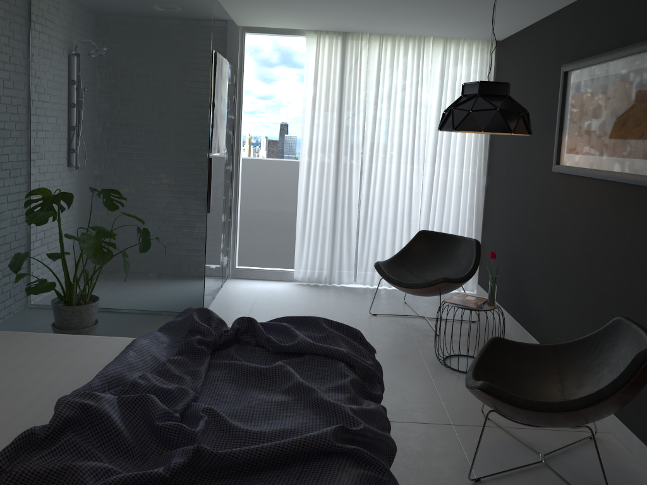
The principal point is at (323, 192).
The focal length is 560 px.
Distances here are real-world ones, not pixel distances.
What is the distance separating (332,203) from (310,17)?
5.94ft

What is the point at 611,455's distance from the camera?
9.07ft

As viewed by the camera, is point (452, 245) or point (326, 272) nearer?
point (452, 245)

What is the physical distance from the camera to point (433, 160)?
5453 millimetres

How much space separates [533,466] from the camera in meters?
2.63

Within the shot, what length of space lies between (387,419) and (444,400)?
1.27 m

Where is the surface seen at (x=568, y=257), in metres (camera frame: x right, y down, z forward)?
(1.59, 0.42, 3.62)

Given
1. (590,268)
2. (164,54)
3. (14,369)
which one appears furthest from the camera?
(164,54)

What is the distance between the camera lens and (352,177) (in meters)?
5.49

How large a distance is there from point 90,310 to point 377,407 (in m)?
2.44

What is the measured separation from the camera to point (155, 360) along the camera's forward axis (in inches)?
88.6

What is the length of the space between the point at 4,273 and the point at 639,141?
167 inches

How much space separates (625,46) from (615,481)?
7.24 ft

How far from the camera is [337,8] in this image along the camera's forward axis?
4.33 metres

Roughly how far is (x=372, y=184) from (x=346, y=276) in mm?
960

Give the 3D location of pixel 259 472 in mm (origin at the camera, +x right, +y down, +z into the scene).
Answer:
(-188, 819, 1632)

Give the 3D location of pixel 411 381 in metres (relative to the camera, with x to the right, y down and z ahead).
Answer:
(0.55, 1.18, 3.49)

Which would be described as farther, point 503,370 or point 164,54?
point 164,54

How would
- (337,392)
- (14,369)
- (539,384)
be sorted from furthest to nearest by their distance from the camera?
(539,384)
(14,369)
(337,392)

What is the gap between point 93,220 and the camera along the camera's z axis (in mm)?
4399

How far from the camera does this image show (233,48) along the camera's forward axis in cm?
541

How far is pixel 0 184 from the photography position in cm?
398
